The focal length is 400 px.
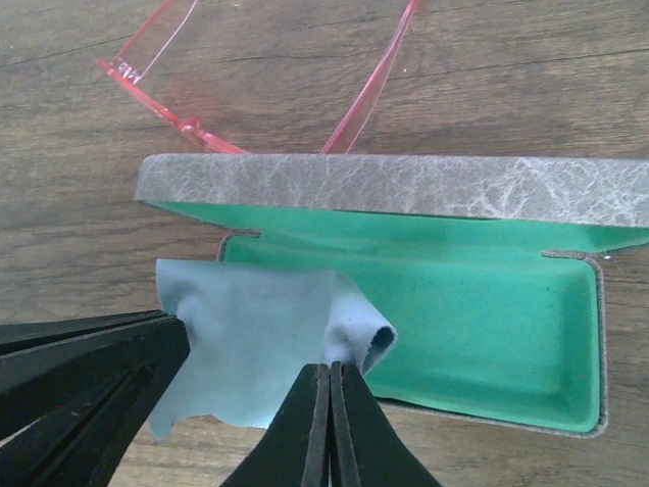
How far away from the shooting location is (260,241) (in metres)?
0.190

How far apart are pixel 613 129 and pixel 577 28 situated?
0.059 meters

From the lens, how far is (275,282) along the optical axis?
0.146 m

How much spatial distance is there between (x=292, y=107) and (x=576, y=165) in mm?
163

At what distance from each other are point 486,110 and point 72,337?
197mm

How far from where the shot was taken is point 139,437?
193mm

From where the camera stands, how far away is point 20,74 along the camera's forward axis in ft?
0.967

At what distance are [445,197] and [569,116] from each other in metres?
0.128

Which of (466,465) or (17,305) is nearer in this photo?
(466,465)

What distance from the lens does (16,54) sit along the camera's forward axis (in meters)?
0.303

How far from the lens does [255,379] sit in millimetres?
138

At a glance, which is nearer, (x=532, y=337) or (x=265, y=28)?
(x=532, y=337)

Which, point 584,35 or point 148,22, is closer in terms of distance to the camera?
point 584,35

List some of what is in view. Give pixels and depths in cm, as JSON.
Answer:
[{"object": "cloth", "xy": [253, 336], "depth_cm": 13.9}, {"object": "case", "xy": [488, 336], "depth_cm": 16.7}]

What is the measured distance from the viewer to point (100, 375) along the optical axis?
0.329 ft

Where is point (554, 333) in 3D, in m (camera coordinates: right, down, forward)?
(0.094, 0.037, 0.161)

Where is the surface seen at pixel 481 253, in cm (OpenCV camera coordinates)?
(6.6, 0.4, 16.9)

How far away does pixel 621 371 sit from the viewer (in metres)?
0.154
